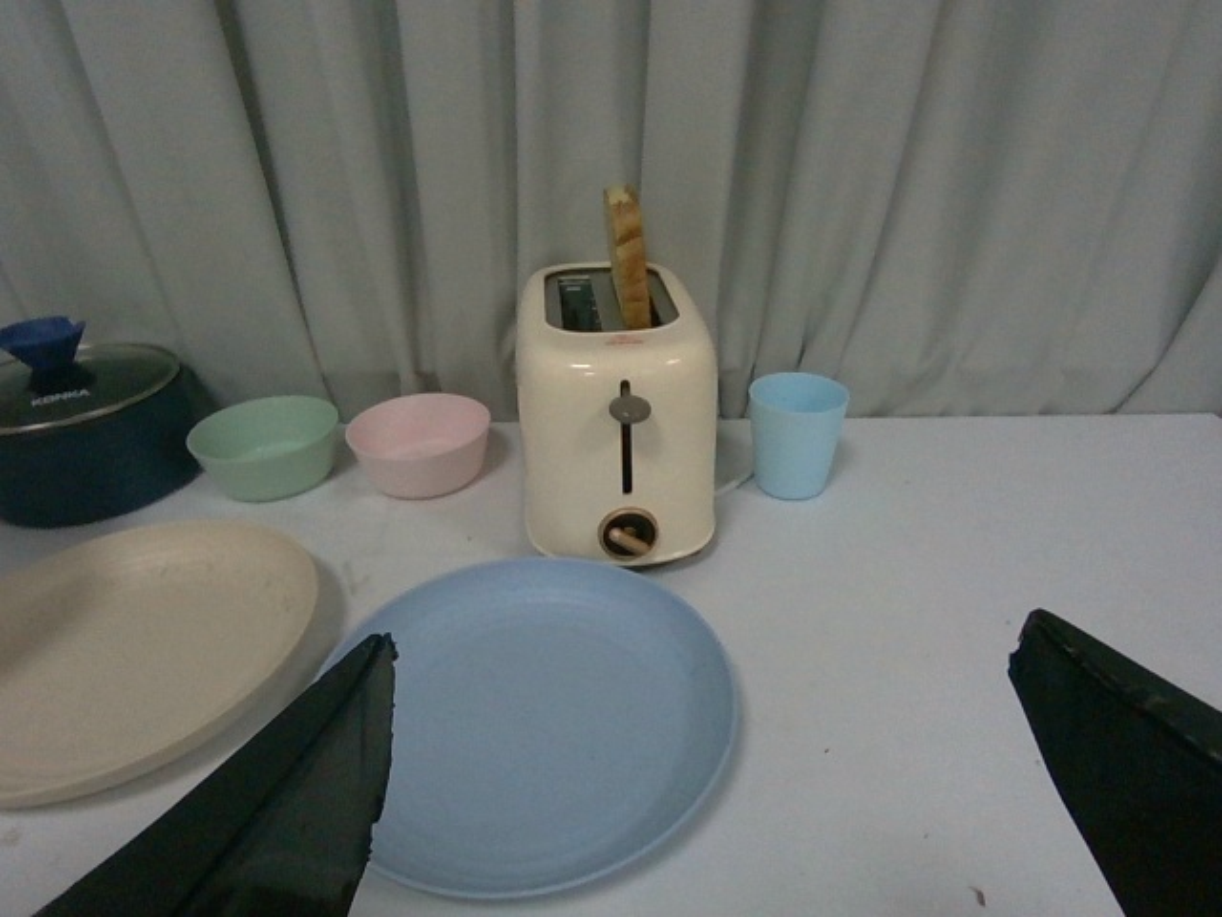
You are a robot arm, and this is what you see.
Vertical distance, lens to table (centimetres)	34
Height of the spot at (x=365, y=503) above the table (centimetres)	0
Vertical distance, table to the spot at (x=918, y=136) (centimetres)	26
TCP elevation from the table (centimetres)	27
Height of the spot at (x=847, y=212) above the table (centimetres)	20
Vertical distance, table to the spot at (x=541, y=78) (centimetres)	30
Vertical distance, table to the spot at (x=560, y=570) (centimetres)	2
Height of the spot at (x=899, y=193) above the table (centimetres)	22
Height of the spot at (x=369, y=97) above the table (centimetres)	29
